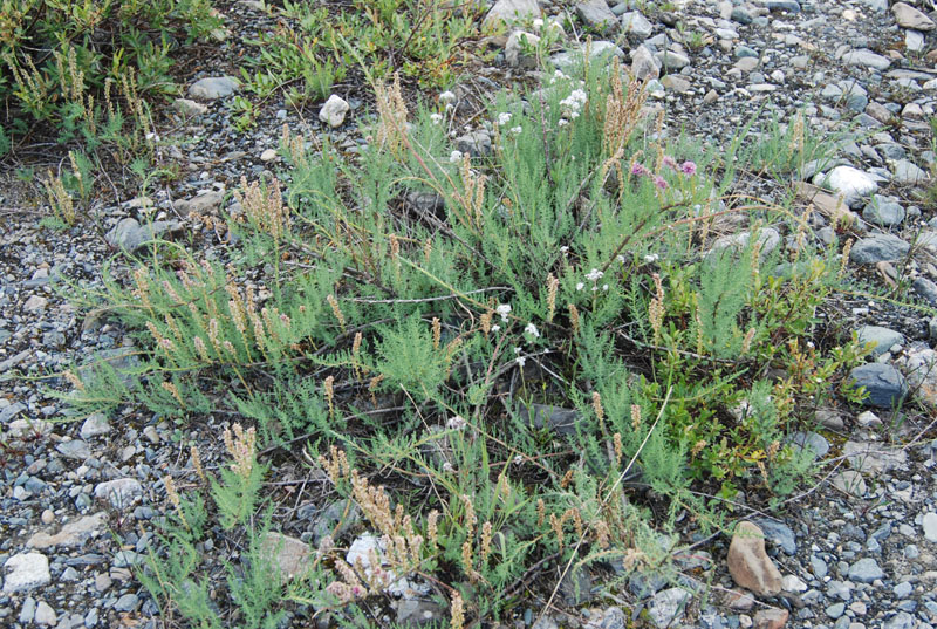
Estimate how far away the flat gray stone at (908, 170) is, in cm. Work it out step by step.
Endpoints: (891, 173), (926, 173)
Physical size ≈ 18.7 cm
Size in the image = 926 - 891 = 35 px
Focal length ≈ 780 px
Depth = focal length * physical size / size in the image = 780 * 18.7 / 35 = 416.7 cm
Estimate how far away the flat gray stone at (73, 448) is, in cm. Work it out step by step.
Endpoints: (55, 447), (91, 452)
Physical size ≈ 14.4 cm
Size in the image = sqrt((91 - 55)^2 + (452 - 447)^2) = 36 px
Depth = focal length * physical size / size in the image = 780 * 14.4 / 36 = 312.0 cm
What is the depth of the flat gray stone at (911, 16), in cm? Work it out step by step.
Endpoints: (892, 6), (934, 29)
Physical size ≈ 33.4 cm
Size in the image = sqrt((934 - 892)^2 + (29 - 6)^2) = 48 px
Depth = focal length * physical size / size in the image = 780 * 33.4 / 48 = 542.8 cm
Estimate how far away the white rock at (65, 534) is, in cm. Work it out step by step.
Endpoints: (26, 546), (108, 517)
Physical size ≈ 31.5 cm
Size in the image = sqrt((108 - 26)^2 + (546 - 517)^2) = 87 px
Depth = focal length * physical size / size in the image = 780 * 31.5 / 87 = 282.4 cm
